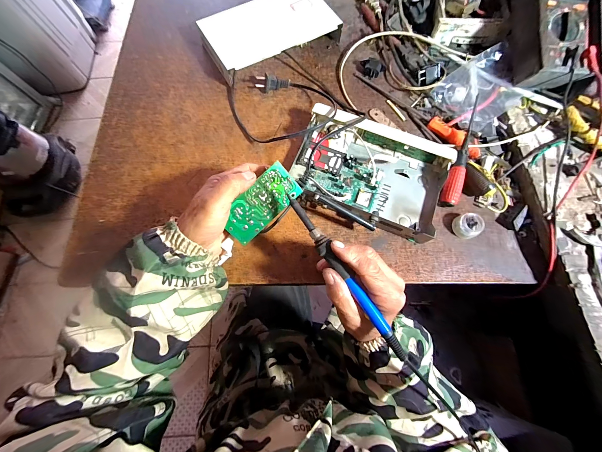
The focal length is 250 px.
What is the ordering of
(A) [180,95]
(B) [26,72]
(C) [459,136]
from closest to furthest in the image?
(C) [459,136] < (A) [180,95] < (B) [26,72]

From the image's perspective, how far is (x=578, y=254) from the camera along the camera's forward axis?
33.3 centimetres

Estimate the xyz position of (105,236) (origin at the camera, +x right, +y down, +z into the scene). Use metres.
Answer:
(-0.275, 0.015, 0.356)

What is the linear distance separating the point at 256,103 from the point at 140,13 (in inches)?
12.61

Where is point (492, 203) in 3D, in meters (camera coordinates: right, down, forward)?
(0.292, -0.035, 0.385)

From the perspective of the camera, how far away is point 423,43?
1.536ft

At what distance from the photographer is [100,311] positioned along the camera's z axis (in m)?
0.265

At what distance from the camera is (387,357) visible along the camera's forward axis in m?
0.295

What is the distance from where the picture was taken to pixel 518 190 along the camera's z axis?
38.9 cm

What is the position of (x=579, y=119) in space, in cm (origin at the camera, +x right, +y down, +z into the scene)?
(40.1, -15.3, 36.5)

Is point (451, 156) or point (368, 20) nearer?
point (451, 156)

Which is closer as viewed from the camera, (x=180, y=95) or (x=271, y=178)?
(x=271, y=178)

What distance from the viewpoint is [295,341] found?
0.486 metres

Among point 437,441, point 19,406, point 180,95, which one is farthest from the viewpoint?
point 180,95

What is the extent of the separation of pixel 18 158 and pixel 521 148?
65.23 inches

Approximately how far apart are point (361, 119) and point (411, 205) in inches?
5.75

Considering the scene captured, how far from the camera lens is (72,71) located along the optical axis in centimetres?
142.0

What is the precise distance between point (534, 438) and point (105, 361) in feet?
3.886

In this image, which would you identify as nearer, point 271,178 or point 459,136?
point 271,178

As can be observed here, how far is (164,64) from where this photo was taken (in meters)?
0.450

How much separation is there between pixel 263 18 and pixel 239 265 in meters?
0.430

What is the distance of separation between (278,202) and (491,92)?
40.7 cm

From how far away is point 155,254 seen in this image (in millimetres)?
258
